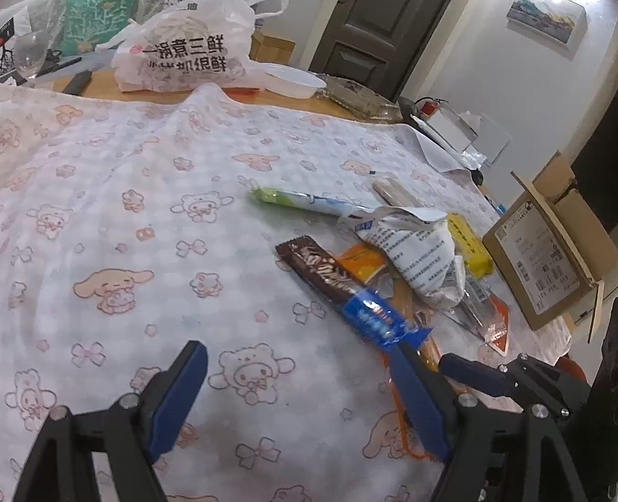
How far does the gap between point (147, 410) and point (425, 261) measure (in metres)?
0.186

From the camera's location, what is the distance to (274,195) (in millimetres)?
216

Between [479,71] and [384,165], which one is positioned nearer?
[384,165]

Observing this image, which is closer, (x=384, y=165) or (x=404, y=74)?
(x=384, y=165)

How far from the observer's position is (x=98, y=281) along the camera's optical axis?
0.130 meters

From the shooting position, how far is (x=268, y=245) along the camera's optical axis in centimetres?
20.0

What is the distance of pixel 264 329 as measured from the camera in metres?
0.156

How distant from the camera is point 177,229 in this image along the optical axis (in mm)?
181

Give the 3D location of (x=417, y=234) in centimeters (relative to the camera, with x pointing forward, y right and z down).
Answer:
(19.0, 7.8, -1.2)

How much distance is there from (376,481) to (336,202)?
0.675ft

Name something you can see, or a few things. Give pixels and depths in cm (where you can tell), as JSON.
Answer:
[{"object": "cartoon-print tablecloth", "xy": [127, 216], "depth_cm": 16.6}, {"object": "dark door", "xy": [381, 21]}]

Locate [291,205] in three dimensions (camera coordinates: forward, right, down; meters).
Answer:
(0.221, -0.014, -0.037)

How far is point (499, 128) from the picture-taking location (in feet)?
4.704

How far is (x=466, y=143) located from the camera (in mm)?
473

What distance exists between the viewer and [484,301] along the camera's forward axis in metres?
0.230

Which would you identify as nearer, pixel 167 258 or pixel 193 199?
pixel 167 258

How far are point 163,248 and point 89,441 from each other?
13.6 centimetres

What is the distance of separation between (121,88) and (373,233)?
0.414m
